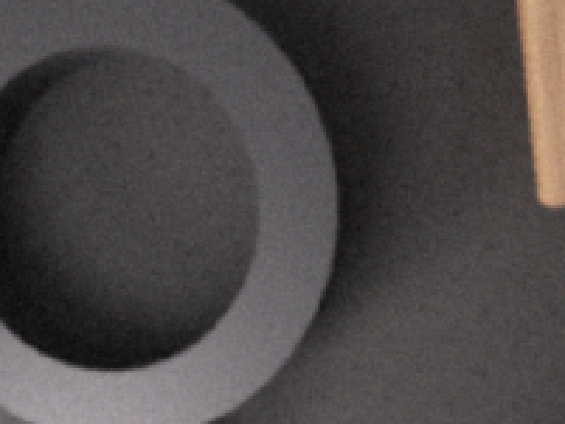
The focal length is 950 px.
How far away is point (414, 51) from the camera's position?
23.1 centimetres

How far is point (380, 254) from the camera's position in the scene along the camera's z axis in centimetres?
23.4

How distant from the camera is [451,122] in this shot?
0.230 m

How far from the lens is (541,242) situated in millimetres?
227

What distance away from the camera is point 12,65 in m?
0.223

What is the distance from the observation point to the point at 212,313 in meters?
0.242
